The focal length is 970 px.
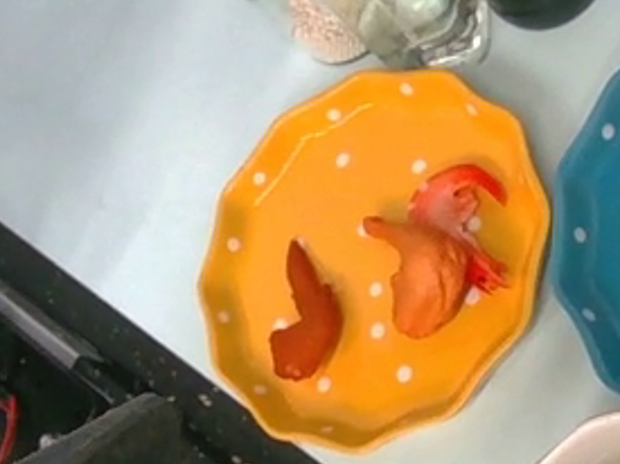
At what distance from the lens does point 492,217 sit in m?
0.460

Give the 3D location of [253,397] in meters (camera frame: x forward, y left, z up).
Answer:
(0.490, 0.026, -0.083)

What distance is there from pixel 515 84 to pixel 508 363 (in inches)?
5.69

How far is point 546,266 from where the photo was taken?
0.440 meters

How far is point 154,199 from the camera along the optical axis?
24.02 inches

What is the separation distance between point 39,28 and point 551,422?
1.584 ft

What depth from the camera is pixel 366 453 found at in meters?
0.470

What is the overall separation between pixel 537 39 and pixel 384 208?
116 mm

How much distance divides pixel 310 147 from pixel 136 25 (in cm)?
19.5

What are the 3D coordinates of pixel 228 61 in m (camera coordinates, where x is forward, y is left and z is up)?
(0.610, 0.046, 0.102)

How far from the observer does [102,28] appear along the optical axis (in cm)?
68.7

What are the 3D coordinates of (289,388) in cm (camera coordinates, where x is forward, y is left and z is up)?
(49.3, 0.8, -7.9)

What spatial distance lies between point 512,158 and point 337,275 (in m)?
0.109

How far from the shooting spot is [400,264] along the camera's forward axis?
451mm

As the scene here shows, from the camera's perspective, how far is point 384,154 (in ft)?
1.672

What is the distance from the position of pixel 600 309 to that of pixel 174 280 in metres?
0.265

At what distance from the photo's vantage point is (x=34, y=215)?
66.9cm

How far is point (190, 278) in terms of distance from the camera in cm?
57.4
